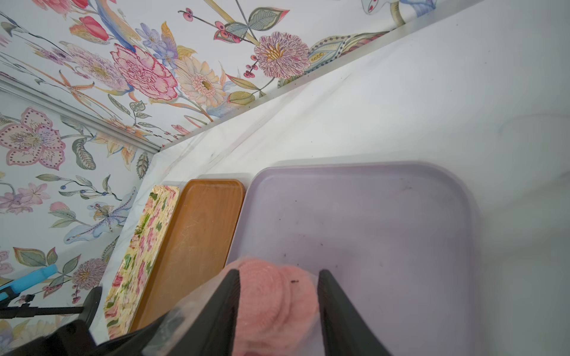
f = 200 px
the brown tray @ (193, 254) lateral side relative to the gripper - left
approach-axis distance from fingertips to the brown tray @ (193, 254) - 16.9 cm
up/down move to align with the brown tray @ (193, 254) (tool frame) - down: 17.0 cm
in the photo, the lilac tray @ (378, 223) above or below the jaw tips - above
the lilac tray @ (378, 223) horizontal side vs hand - right
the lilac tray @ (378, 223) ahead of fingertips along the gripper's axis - 6.1 cm
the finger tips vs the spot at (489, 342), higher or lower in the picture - higher
